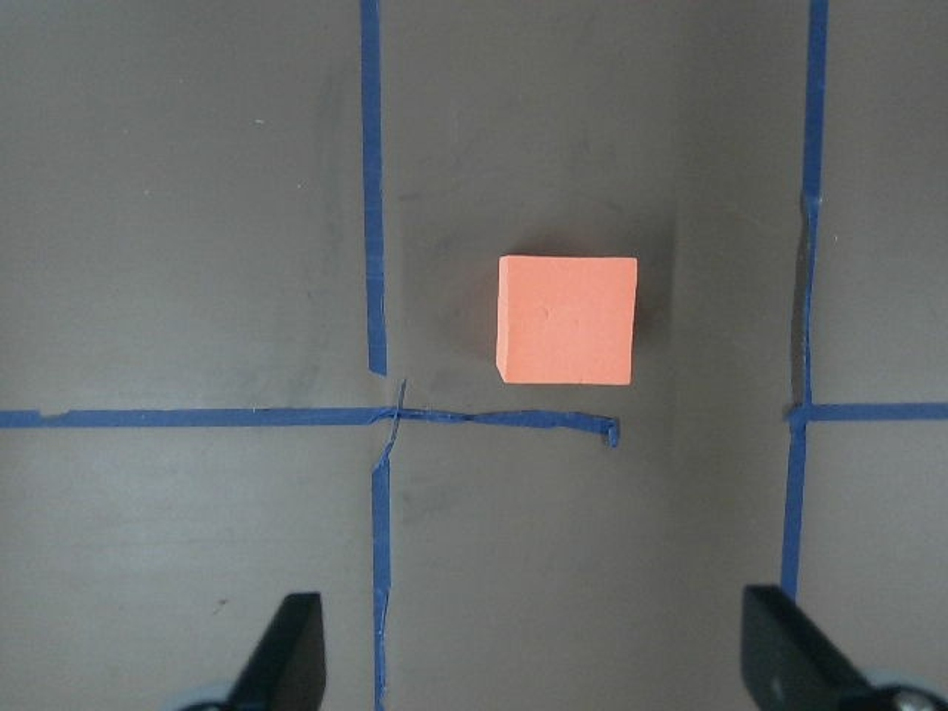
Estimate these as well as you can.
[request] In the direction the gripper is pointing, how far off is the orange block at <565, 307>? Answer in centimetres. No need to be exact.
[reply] 17 centimetres.
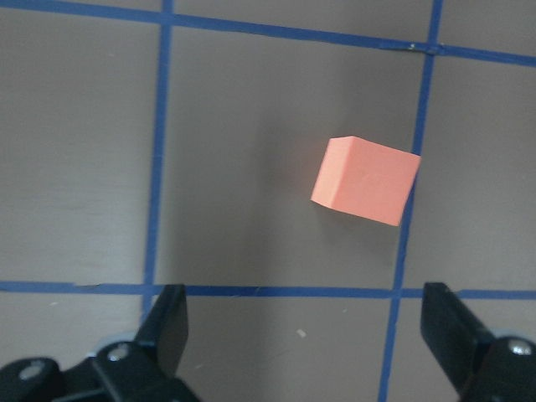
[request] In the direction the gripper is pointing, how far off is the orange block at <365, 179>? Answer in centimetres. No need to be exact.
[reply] 16 centimetres.
